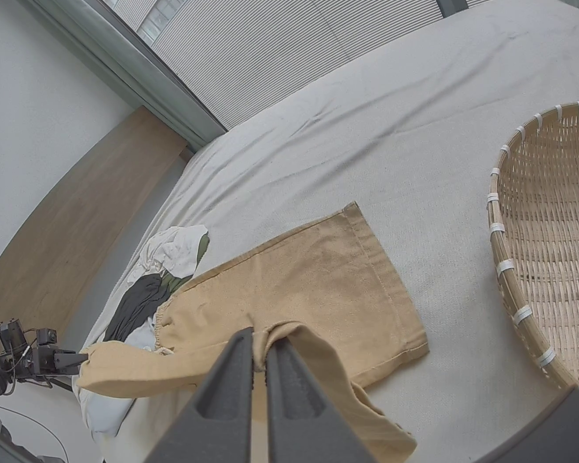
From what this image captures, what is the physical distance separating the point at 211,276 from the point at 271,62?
1.08 m

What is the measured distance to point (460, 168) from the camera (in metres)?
0.27

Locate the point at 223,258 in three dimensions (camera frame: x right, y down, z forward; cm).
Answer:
(-14.3, 6.1, 48.5)

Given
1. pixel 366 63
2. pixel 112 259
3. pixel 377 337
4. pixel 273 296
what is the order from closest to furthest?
pixel 377 337
pixel 273 296
pixel 366 63
pixel 112 259

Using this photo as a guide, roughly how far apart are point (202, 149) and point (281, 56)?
72.3 cm

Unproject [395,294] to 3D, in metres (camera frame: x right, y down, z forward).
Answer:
(0.119, 0.070, 0.243)

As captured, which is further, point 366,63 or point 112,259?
point 112,259

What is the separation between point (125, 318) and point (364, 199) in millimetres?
639

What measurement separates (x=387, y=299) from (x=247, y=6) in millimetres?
1261

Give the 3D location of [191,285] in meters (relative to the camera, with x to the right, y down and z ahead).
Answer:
(-0.213, 0.121, 0.467)

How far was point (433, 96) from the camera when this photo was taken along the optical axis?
0.38 metres

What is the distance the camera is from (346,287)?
28.6cm

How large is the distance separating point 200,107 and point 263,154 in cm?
77.9

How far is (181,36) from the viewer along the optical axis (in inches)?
34.50

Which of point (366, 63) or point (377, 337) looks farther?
point (366, 63)

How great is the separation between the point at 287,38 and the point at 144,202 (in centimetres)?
110.5

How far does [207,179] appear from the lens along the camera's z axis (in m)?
0.86

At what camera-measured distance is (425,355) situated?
0.19 m

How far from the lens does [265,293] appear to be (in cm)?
35.4

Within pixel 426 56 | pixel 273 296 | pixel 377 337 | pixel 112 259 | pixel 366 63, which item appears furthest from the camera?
pixel 112 259

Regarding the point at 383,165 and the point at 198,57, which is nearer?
the point at 383,165

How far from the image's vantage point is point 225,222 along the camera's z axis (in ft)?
1.86

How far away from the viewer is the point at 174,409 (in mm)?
303
